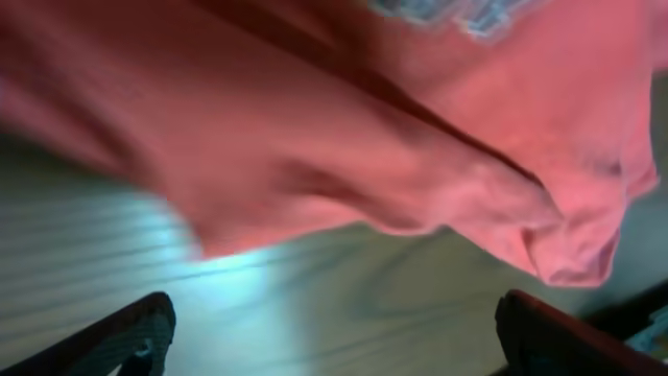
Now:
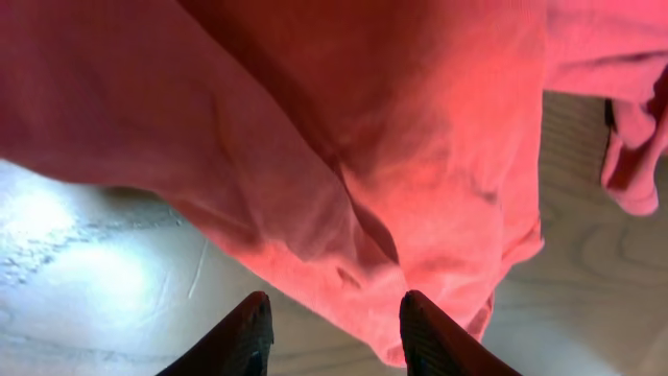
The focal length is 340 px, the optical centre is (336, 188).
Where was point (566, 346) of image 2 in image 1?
out of view
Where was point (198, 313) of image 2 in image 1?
[439, 284]
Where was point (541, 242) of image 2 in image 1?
[657, 179]
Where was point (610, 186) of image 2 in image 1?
out of view
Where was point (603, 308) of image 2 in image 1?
out of view
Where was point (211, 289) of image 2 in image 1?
[444, 270]
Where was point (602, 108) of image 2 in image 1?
out of view
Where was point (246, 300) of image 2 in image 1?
on the gripper
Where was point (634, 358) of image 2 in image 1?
out of view
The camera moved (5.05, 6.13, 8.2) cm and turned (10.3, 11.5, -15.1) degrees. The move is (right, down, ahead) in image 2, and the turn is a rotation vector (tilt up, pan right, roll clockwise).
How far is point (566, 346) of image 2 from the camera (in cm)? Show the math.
Same point in image 1: out of view, so can't triangulate
Estimated depth ≈ 35.2 cm
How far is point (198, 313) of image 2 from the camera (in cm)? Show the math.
Same point in image 1: (439, 284)
Lens distortion: small
With the camera's turn undone = (439, 284) rotated by (-10.3, -11.5, 15.1) degrees = (336, 366)
Disparity in x = 336 - 198 = 138 px
Pixels from centre = 336 - 336 = 0 px
Depth = (focal length × move right - pixels from centre × move ahead) / disparity = (340 × 5.05 - 0 × 8.2) / 138 = (1717 - 0) / 138 = 1717 / 138 = 12.4 cm
